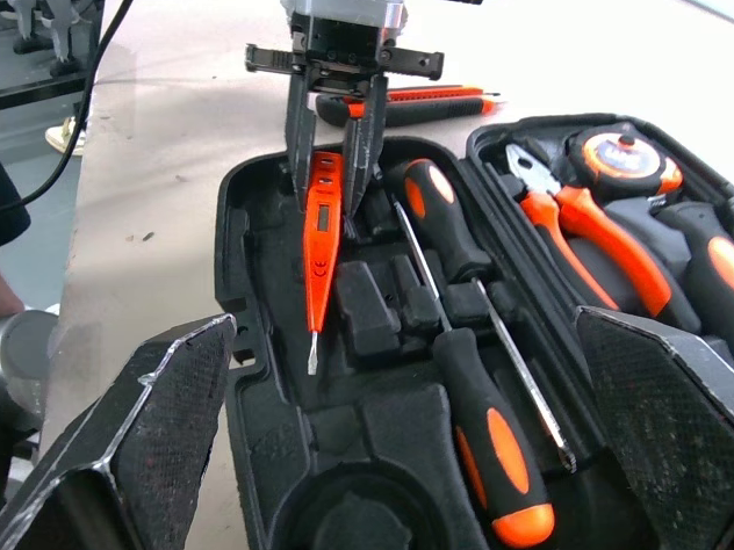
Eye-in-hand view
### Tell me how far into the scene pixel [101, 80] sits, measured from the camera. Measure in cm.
37.1 centimeters.

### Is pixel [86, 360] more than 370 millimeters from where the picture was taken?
No.

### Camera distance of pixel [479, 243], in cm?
23.8 centimeters.

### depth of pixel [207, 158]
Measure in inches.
12.0 inches.

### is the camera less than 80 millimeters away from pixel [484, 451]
No.

